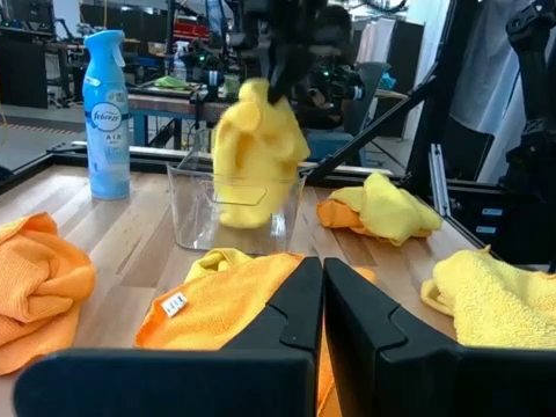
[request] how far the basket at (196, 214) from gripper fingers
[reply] roughly 374 millimetres
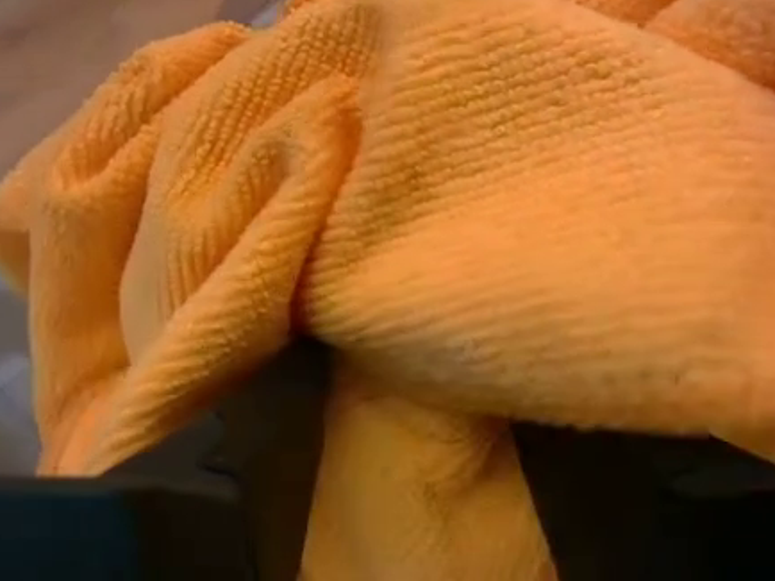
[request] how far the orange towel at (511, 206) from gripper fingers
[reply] roughly 43 millimetres
